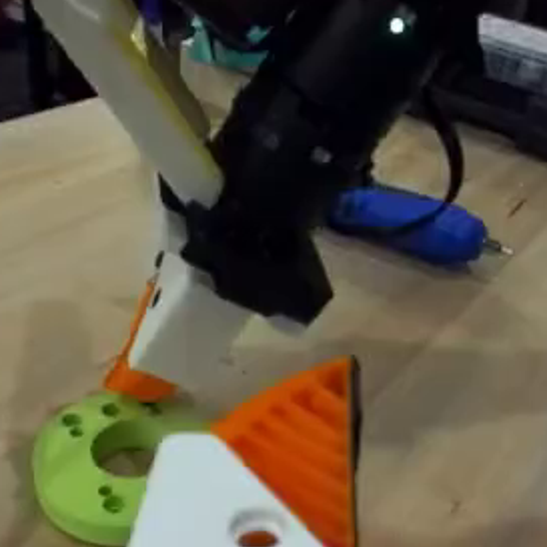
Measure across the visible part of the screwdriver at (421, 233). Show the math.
True size ≈ 4.5 cm
Opposite edges: (414, 255), (433, 198)
Size in pixels = √((433 - 414)² + (255 - 198)²) = 60 px
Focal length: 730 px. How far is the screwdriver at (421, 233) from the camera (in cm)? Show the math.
Depth = focal length × true size / size in pixels = 730 × 4.5 / 60 = 54.8 cm
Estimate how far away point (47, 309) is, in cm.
45.7
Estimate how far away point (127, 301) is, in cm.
47.5
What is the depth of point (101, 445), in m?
0.356
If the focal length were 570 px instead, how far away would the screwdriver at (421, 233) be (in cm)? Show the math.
Depth = focal length × true size / size in pixels = 570 × 4.5 / 60 = 42.8 cm
